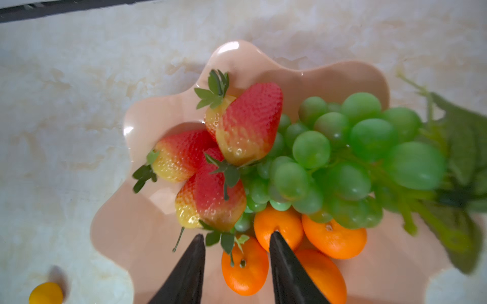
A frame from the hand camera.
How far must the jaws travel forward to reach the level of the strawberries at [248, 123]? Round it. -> Close to 4 cm.
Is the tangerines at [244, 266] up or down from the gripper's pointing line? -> Shift down.
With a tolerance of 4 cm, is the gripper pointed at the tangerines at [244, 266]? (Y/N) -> N
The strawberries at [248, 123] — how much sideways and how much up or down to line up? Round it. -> Translate 1 cm right and 5 cm up.
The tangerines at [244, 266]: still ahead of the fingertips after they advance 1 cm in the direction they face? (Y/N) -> Y
